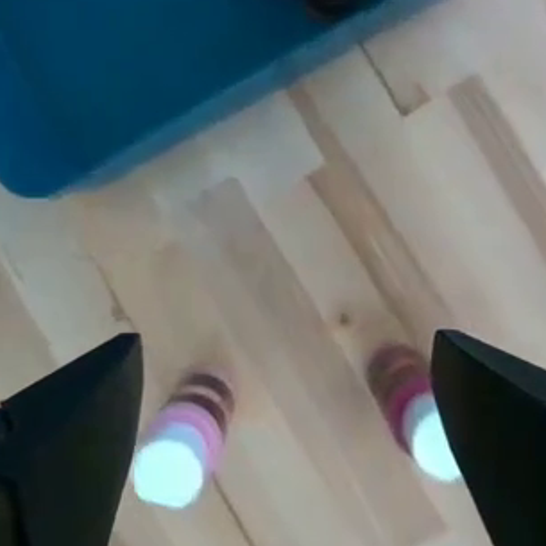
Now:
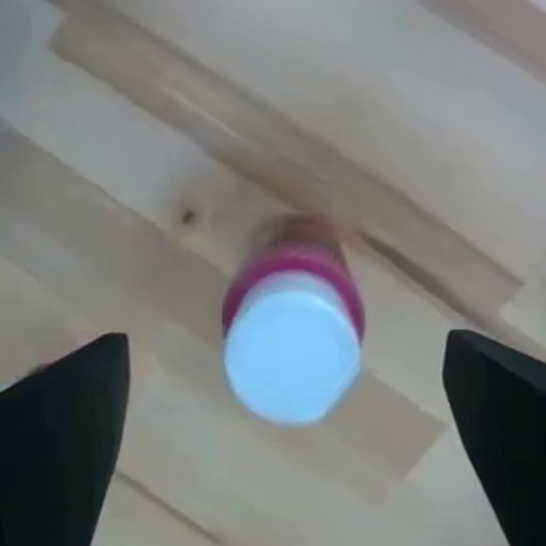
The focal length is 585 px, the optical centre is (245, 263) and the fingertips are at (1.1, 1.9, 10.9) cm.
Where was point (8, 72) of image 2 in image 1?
[270, 178]
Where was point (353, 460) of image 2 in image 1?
[378, 529]
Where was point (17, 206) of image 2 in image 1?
[234, 261]
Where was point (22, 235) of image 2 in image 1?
[229, 280]
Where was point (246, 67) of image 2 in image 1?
[422, 244]
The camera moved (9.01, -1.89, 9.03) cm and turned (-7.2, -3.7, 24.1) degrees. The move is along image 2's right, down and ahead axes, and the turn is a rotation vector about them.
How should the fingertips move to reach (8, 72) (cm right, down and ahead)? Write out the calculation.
Match in image 1: (270, 178)
Lens distortion: small
With the camera's turn undone = (270, 178) rotated by (7.2, 3.7, -24.1) degrees = (254, 92)
Shift in x = 254 − 8 = 246 px
Pixels from centre = 254 − 245 = 9 px
Depth = (focal length × move right − pixels from centre × move ahead) / shift = (585 × 9.01 − 9 × 9.03) / 246 = (5270.85 − 81.27) / 246 = 5189.58 / 246 = 21.1 cm
Right of the camera = (x − centre x) × depth / focal length = (8 − 245) × 21.1 / 585 = -8.5 cm
Down from the camera = (y − centre y) × depth / focal length = (72 − 263) × 21.1 / 585 = -6.9 cm
Offset = (right, down, depth) − fingertips = (-8.5, -6.9, 21.1) − (1.1, 1.9, 10.9) = (-9.6, -8.8, 10.2) cm
Would closing now pinch that exact spot? no
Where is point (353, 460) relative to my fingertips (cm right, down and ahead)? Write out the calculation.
Match in image 1: (378, 529)
Lens distortion: small
With the camera's turn undone = (378, 529) rotated by (7.2, 3.7, -24.1) degrees = (492, 369)
Shift in x = 492 − 353 = 139 px
Pixels from centre = 492 − 245 = 247 px
Depth = (focal length × move right − pixels from centre × move ahead) / shift = (585 × 9.01 − 247 × 9.03) / 139 = (5270.85 − 2230.41) / 139 = 3040.44 / 139 = 21.9 cm
Right of the camera = (x − centre x) × depth / focal length = (353 − 245) × 21.9 / 585 = 4.0 cm
Down from the camera = (y − centre y) × depth / focal length = (460 − 263) × 21.9 / 585 = 7.4 cm
Offset = (right, down, depth) − fingertips = (4.0, 7.4, 21.9) − (1.1, 1.9, 10.9) = (2.9, 5.5, 11.0) cm
Would closing now pinch that exact spot? no
